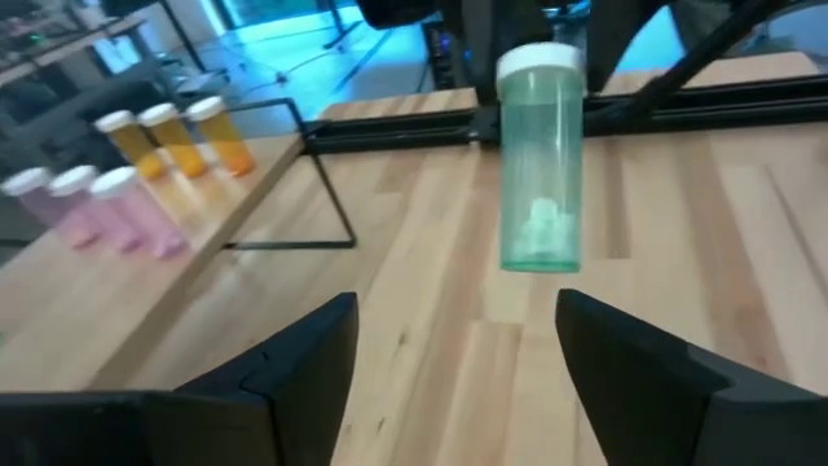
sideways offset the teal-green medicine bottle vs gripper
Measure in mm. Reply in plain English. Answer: My estimate is 23mm to the right.
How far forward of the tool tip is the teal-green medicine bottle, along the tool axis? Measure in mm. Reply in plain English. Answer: The teal-green medicine bottle is 17mm ahead.
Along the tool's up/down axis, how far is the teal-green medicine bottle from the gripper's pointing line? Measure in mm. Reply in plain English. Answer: Offset is 34mm up.
